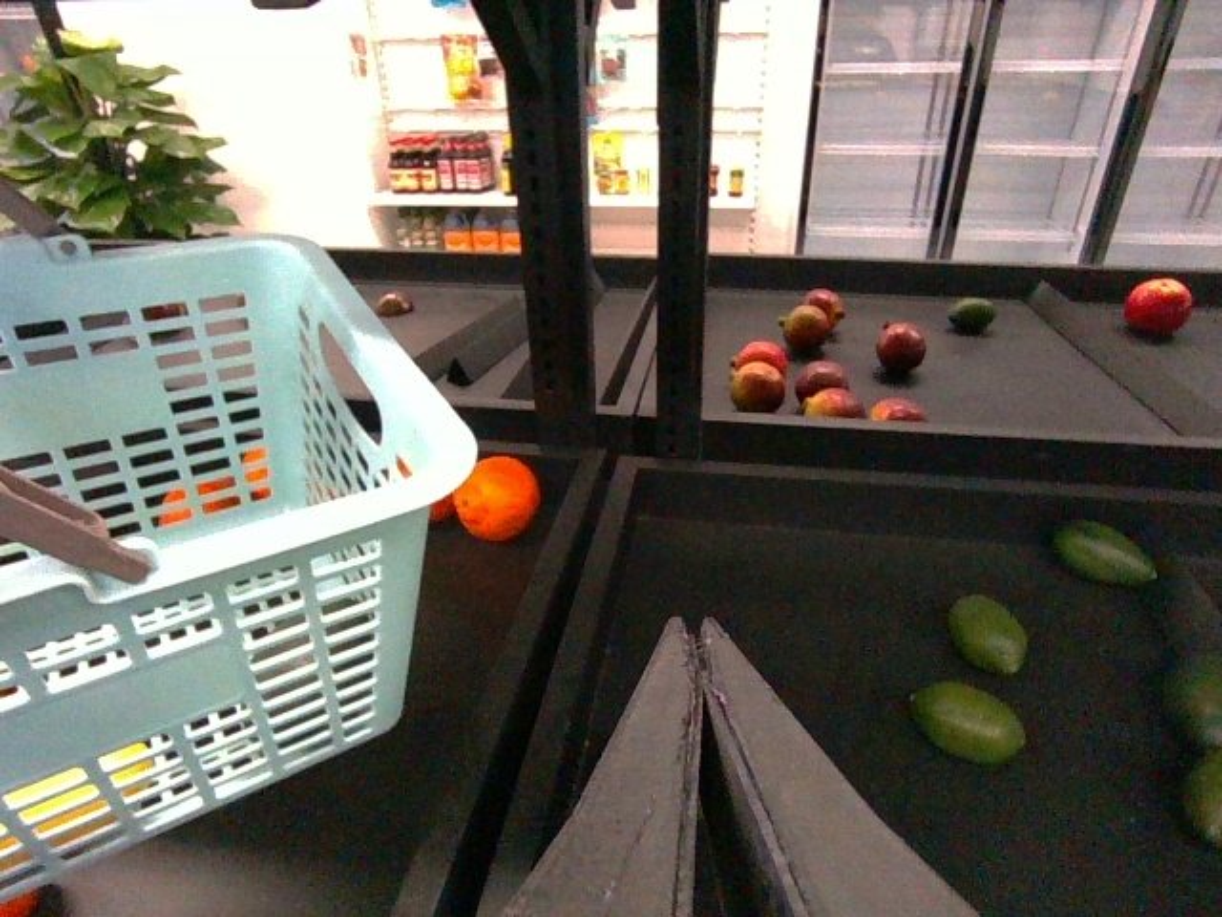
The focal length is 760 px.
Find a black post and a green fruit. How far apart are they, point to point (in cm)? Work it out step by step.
Black post: at (694, 148), depth ~ 73.8 cm
Green fruit: at (965, 721), depth ~ 58.6 cm
Offset across the image ~ 54.4 cm
Depth offset = 73.8 - 58.6 = 15.2 cm
Total distance = sqrt(offset across the image**2 + depth offset**2) = sqrt(54.4**2 + 15.2**2) = 56.5 cm
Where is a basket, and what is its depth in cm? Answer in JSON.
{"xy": [172, 400], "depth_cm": 44.6}
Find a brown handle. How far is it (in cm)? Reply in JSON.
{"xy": [73, 526], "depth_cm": 19.9}
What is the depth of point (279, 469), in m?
0.489
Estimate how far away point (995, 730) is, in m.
0.578
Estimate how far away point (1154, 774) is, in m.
0.069
